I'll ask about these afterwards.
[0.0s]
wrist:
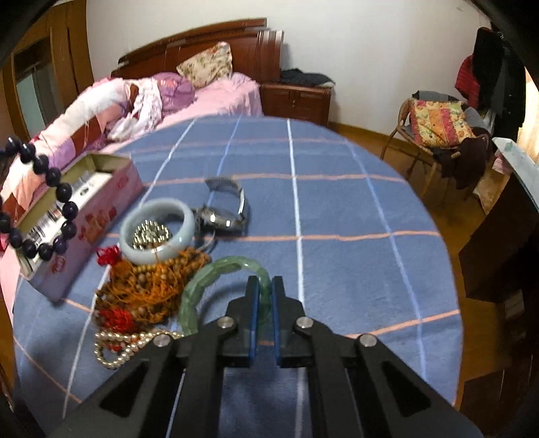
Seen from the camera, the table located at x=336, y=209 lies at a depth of twenty centimetres.
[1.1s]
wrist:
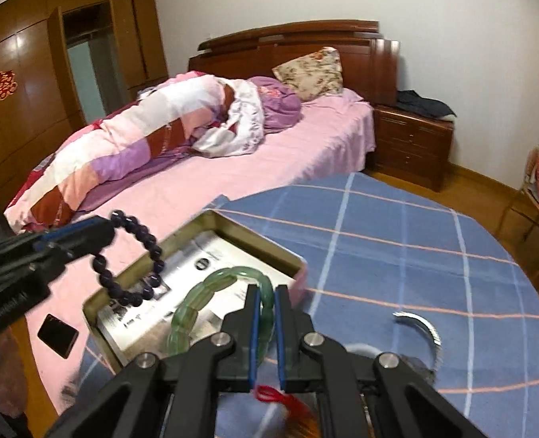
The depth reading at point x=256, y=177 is seventy-six centimetres.
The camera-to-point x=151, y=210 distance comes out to sixty-six centimetres.
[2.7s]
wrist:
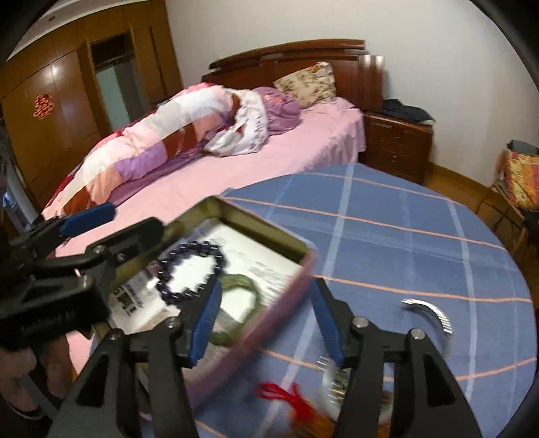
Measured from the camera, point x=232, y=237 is twenty-five centimetres away.
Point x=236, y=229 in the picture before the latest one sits twenty-eight centimetres from the camera.
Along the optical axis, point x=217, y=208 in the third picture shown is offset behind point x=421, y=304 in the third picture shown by twelve centimetres.
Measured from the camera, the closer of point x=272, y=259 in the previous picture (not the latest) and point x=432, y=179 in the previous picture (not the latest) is point x=272, y=259 in the previous picture (not the latest).
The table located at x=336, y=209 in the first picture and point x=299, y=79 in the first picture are one hundred fifty-eight centimetres apart.
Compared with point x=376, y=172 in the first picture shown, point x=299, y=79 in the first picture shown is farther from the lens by one hundred three centimetres.
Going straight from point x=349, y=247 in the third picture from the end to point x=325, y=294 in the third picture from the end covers five centimetres.
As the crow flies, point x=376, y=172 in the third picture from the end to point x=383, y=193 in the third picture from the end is four centimetres.
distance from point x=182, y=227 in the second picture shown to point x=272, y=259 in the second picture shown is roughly eleven centimetres
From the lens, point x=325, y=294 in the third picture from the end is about fifteen centimetres away.
